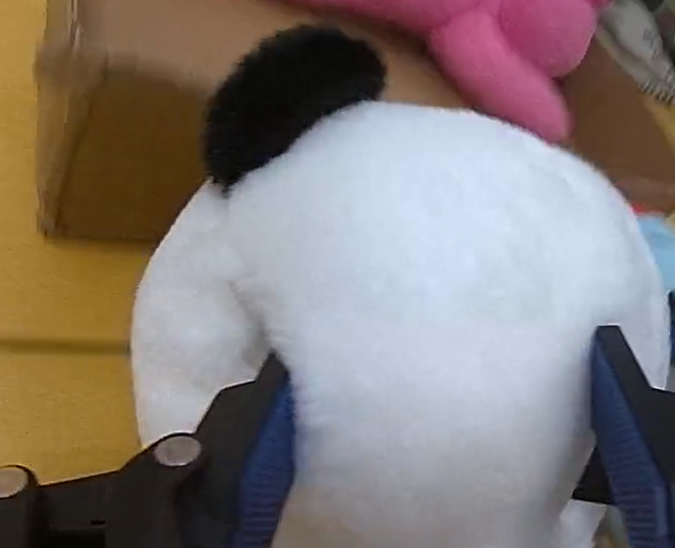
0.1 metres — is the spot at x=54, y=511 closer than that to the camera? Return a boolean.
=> true
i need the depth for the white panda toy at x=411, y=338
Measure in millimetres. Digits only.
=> 108
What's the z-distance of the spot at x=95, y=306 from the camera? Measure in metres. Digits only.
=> 0.213
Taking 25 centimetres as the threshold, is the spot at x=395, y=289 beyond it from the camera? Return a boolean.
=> false
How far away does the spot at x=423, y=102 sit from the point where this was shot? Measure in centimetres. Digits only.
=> 39.1
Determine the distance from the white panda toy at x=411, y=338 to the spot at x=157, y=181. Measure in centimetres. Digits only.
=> 13.0
